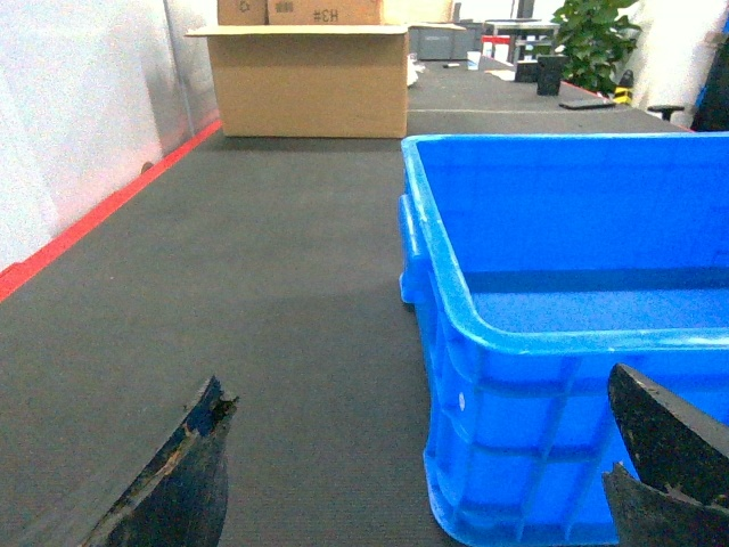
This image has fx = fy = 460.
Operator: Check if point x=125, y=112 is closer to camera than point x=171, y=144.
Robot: Yes.
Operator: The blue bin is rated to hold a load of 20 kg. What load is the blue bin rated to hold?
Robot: 20 kg
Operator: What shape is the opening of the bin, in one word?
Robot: Rectangular
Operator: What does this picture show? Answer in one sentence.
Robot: An empty blue plastic bin sits on a dark grey surface between two dark gripper fingers, with cardboard boxes and a green leafy plant in the background.
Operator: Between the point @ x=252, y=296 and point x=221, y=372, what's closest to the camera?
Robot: Point x=221, y=372.
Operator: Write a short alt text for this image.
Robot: Gripper's view of an open blue bin on a dark surface.
